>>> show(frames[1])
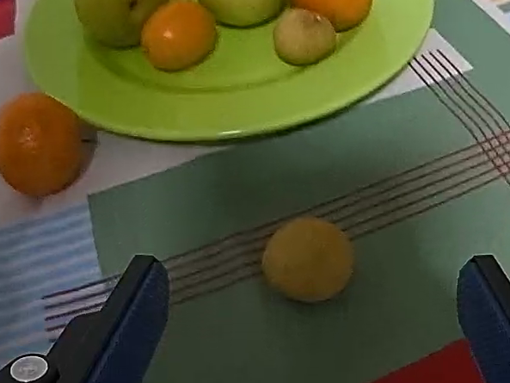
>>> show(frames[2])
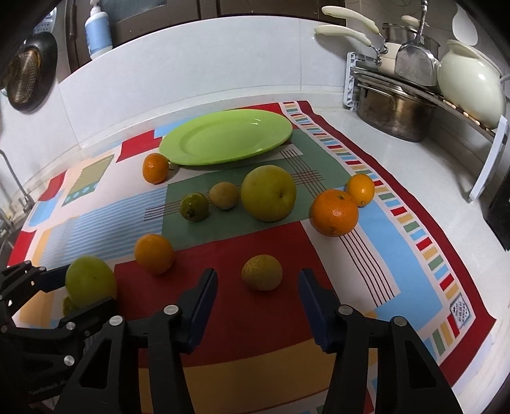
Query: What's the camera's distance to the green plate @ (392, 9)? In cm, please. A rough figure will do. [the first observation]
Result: Roughly 26 centimetres.
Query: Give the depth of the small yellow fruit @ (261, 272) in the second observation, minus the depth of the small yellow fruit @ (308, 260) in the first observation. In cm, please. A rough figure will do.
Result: -3 centimetres.
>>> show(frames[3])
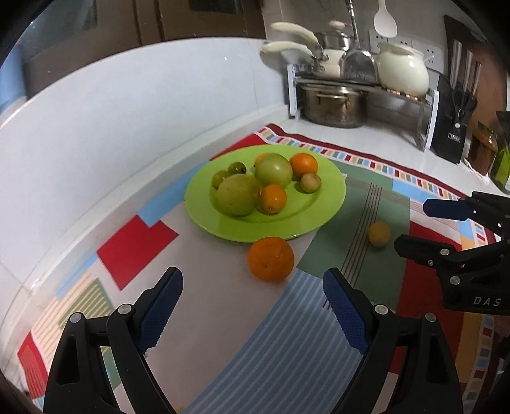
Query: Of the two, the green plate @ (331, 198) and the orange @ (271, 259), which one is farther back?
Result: The green plate.
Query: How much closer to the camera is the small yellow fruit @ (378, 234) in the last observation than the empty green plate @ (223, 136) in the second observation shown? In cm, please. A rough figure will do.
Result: 14 centimetres.
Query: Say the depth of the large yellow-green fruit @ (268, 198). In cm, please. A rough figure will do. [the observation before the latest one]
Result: Roughly 15 centimetres.
